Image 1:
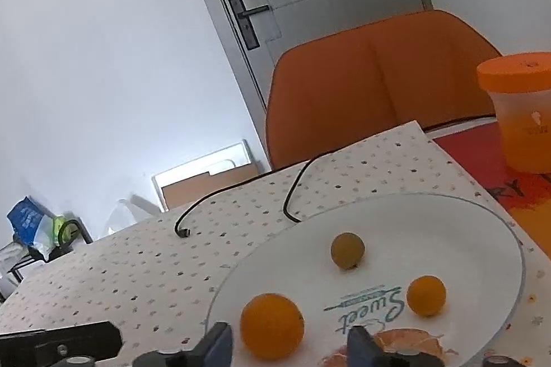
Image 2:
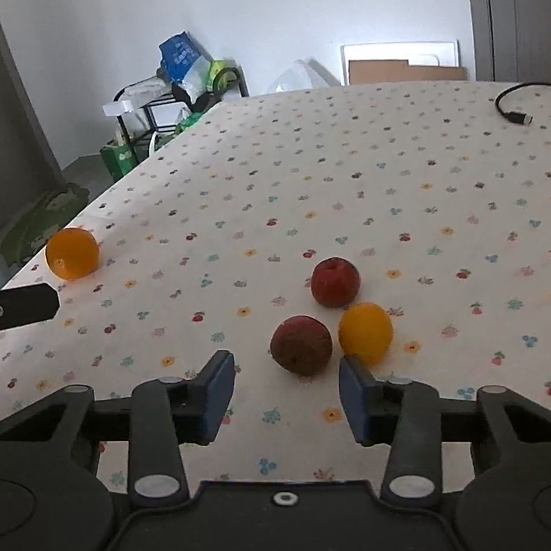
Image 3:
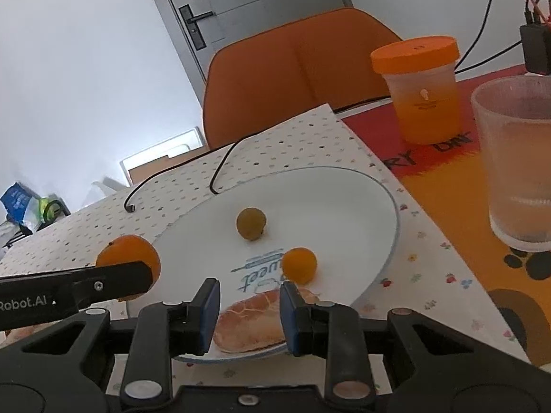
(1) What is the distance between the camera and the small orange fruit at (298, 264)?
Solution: Approximately 0.237 meters.
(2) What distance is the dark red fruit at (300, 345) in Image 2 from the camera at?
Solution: Approximately 0.180 meters.
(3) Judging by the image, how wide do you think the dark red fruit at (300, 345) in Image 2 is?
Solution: Approximately 0.026 meters.
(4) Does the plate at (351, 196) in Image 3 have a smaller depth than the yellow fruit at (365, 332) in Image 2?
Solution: Nope.
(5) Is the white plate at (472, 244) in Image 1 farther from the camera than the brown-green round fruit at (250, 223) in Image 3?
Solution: Nope.
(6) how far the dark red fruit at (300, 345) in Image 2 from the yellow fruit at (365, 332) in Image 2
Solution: Approximately 0.027 meters.
